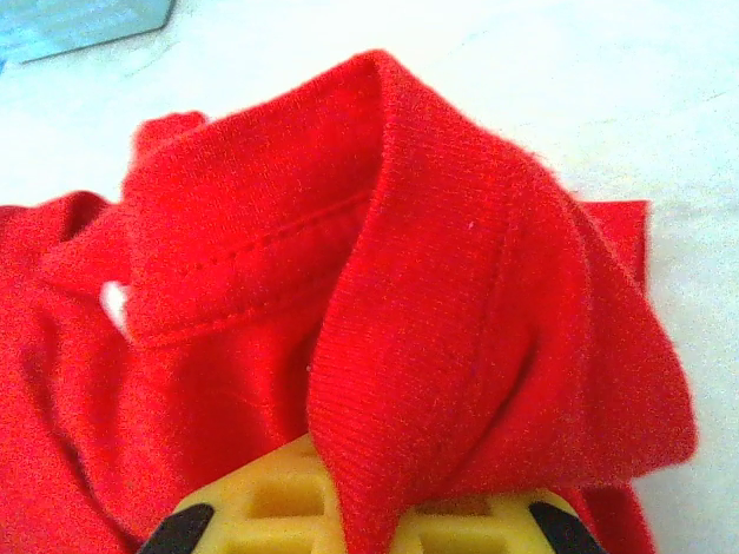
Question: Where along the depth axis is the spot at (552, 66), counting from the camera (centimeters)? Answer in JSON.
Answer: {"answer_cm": 20.2}

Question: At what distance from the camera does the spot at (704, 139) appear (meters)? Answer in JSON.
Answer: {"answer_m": 0.167}

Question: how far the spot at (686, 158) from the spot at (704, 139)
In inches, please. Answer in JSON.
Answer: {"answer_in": 0.3}

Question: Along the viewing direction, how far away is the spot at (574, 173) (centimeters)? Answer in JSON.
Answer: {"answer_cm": 18.6}

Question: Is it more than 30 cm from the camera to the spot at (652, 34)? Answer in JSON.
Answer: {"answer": false}

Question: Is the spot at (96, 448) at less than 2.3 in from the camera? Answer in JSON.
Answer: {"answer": false}

